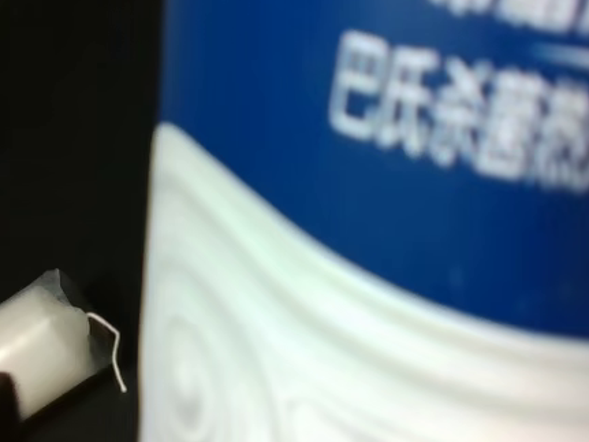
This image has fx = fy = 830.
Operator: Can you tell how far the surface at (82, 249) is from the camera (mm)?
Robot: 408 millimeters.
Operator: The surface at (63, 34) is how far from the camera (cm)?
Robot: 47.2 centimeters.
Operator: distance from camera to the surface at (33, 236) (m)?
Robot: 0.417 meters.
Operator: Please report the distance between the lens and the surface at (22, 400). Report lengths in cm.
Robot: 35.6 centimeters.
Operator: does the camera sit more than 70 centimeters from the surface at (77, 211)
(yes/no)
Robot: No.
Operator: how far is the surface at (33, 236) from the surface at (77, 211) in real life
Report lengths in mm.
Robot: 25 millimeters.
